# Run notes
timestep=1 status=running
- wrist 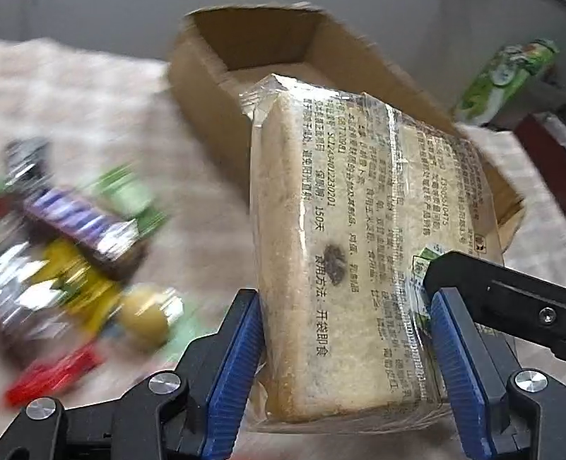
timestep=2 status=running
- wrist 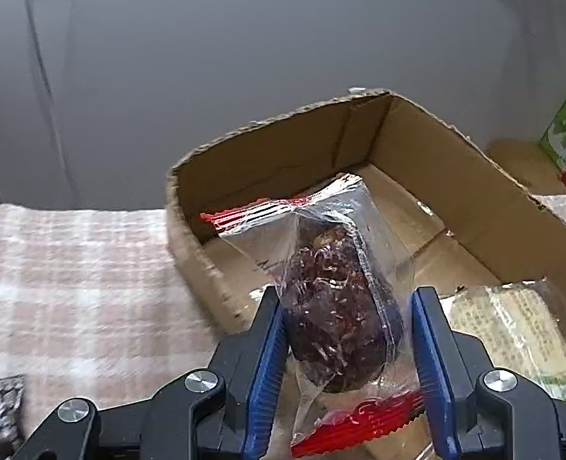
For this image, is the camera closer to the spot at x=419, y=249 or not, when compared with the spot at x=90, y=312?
No.
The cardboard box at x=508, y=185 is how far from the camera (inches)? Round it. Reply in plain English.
Roughly 9 inches.
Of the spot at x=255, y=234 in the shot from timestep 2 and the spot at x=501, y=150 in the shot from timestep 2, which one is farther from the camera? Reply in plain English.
My answer is the spot at x=501, y=150 in the shot from timestep 2.
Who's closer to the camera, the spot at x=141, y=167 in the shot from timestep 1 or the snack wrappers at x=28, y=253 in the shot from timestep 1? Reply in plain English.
The snack wrappers at x=28, y=253 in the shot from timestep 1 sits closer.
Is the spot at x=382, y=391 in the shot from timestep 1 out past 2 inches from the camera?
Yes.
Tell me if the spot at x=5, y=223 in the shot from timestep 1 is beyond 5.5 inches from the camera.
Yes.
